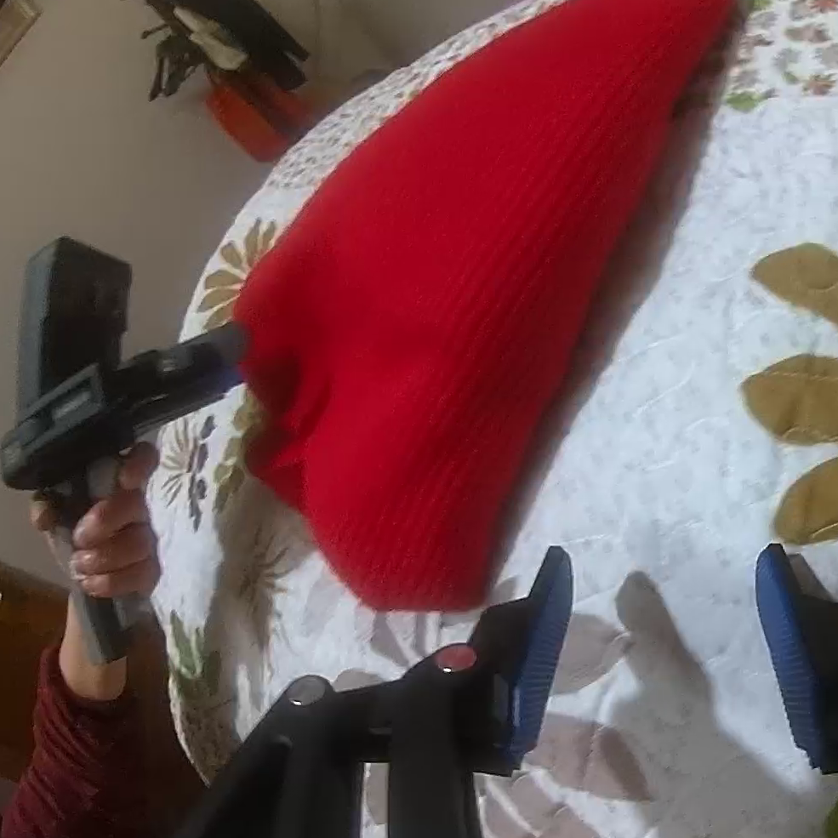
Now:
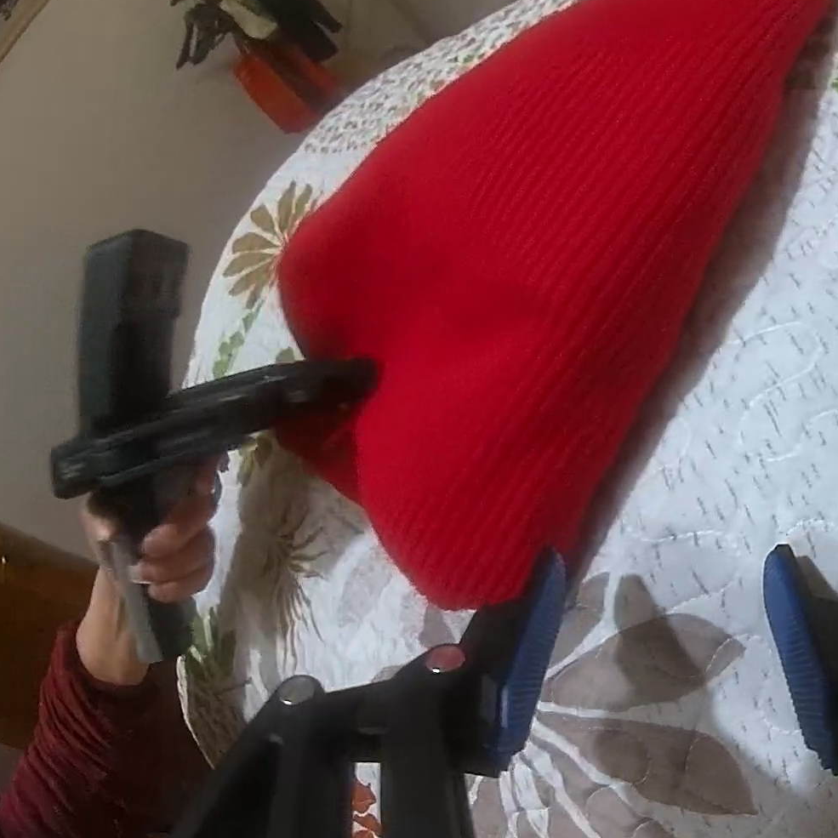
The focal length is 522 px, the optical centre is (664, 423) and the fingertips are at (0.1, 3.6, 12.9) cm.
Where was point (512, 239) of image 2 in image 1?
[418, 280]
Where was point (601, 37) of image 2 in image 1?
[518, 69]
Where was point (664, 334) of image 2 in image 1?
[550, 357]
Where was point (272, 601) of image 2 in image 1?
[249, 618]
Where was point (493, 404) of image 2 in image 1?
[404, 428]
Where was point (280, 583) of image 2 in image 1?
[255, 600]
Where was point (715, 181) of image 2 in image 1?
[589, 209]
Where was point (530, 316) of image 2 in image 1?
[432, 349]
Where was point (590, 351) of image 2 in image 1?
[482, 377]
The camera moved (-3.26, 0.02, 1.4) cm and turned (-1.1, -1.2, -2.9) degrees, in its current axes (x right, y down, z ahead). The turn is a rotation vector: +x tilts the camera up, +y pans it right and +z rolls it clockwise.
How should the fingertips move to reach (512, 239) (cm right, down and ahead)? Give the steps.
In image 1: (418, 280)
Lens distortion: too large to triangulate
Estimated depth ≈ 14.8 cm
Right of the camera ≈ -4.6 cm
Down from the camera ≈ -5.6 cm
From the fingertips = (right, down, depth) - fingertips = (-4.6, -5.6, 14.8) - (0.1, 3.6, 12.9) = (-4.7, -9.2, 1.9) cm
Between the fingers? no
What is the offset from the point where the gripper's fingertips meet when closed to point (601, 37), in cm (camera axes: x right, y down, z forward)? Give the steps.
In image 1: (518, 69)
Lens distortion: too large to triangulate
Estimated depth ≈ 14.4 cm
Right of the camera ≈ -2.2 cm
Down from the camera ≈ -13.5 cm
From the fingertips = (right, down, depth) - fingertips = (-2.2, -13.5, 14.4) - (0.1, 3.6, 12.9) = (-2.3, -17.1, 1.5) cm
Between the fingers? no
